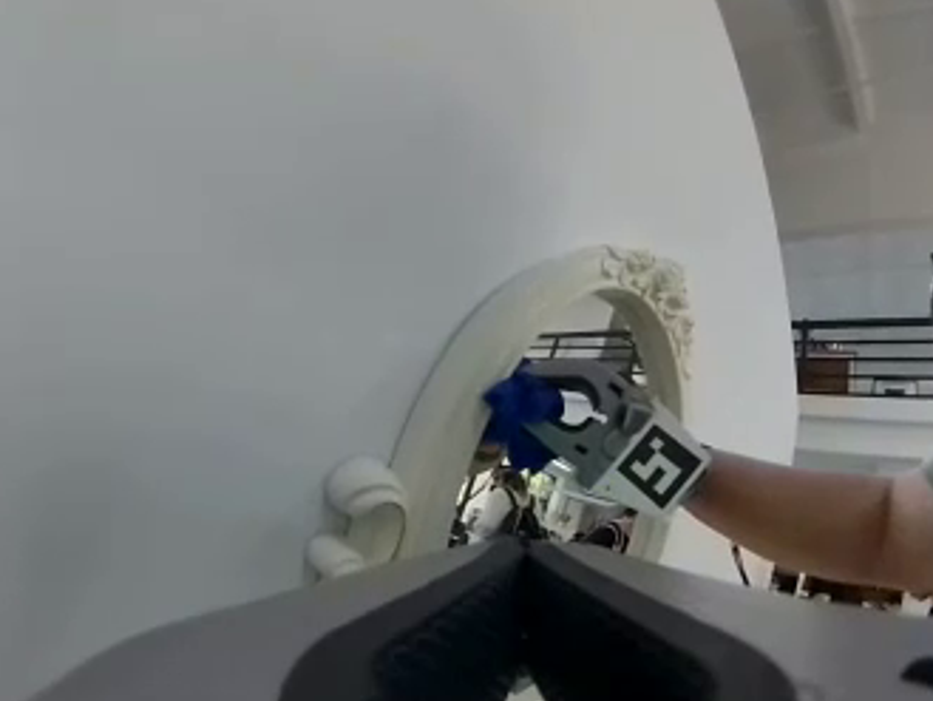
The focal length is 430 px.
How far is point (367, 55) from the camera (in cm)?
33.1
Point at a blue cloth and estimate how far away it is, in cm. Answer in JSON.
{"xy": [523, 401], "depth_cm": 38.8}
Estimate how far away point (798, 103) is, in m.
3.93
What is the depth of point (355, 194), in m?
0.33
